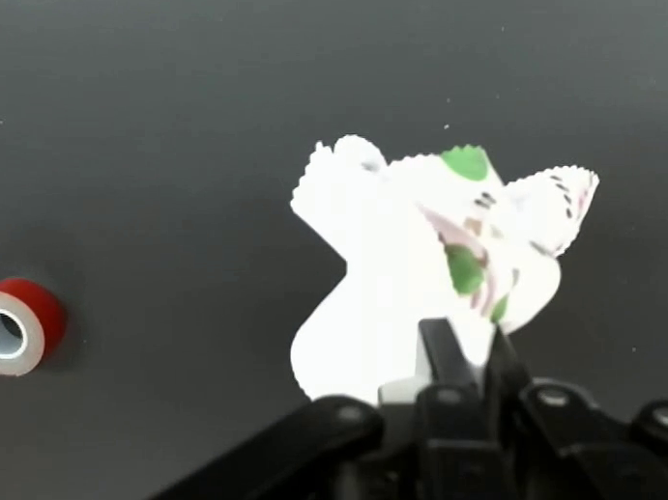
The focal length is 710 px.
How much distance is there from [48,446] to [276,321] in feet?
0.579

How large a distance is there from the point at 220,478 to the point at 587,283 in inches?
12.40

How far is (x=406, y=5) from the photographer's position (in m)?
0.347

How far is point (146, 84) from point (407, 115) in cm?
13.5

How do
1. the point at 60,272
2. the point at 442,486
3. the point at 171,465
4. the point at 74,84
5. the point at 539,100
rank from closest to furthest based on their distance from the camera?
the point at 442,486
the point at 539,100
the point at 74,84
the point at 60,272
the point at 171,465

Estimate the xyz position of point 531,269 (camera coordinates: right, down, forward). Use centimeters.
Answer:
(4.7, 0.5, 16.8)

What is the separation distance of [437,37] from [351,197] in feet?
0.664

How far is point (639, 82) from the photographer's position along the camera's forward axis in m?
0.345

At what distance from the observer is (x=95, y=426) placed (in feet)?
1.435

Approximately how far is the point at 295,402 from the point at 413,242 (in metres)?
0.268

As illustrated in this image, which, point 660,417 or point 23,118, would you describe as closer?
point 660,417

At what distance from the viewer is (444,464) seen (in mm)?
98

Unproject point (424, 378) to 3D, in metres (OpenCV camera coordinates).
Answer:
(0.019, 0.027, 0.148)

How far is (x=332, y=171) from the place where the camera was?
17.7cm

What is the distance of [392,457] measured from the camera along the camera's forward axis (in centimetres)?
12.0

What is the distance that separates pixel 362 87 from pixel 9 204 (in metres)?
0.208

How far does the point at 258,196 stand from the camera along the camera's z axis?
0.382m

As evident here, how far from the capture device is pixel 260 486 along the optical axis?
98 mm

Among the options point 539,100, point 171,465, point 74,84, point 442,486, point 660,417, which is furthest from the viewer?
point 171,465

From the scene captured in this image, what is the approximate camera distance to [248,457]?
106 millimetres

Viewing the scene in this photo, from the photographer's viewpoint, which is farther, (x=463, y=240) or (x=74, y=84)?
(x=74, y=84)

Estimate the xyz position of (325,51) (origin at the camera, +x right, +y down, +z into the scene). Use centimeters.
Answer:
(-0.4, -9.8, 35.7)
